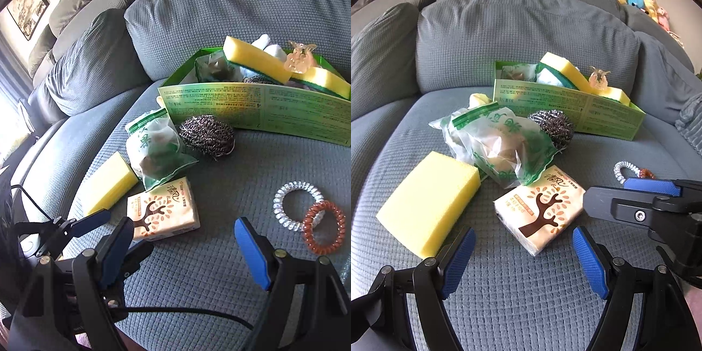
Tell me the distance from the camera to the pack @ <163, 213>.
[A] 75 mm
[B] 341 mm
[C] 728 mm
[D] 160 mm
D
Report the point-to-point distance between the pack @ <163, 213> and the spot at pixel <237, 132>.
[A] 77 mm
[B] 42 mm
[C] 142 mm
C
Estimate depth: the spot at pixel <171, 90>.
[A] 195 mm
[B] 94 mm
A
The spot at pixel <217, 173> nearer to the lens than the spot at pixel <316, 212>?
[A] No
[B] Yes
A
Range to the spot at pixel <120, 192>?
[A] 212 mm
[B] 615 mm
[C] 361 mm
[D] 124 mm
A
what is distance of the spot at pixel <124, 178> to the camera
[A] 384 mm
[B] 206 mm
B
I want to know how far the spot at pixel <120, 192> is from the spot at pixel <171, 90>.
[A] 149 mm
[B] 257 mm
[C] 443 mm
A
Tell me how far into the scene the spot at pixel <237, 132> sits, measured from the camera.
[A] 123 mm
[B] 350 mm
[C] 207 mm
C
